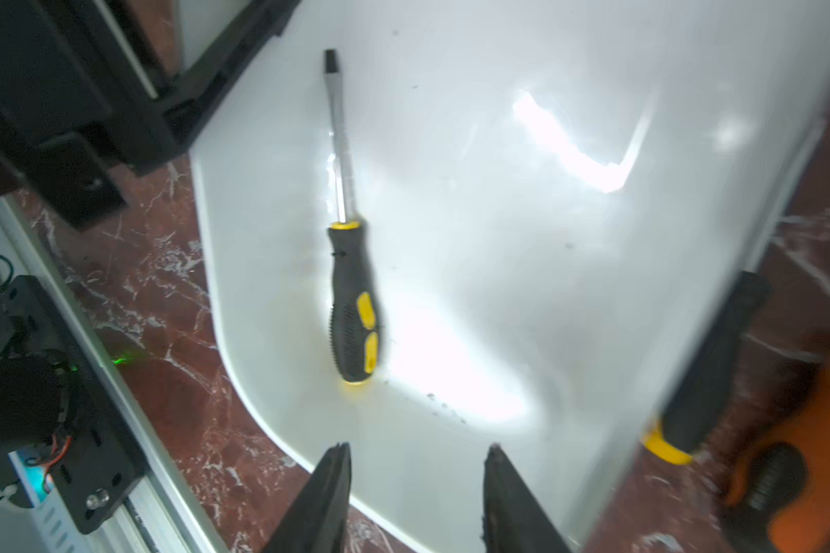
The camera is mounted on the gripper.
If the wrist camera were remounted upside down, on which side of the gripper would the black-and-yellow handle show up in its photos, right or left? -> Left
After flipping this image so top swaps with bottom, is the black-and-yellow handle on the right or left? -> Right
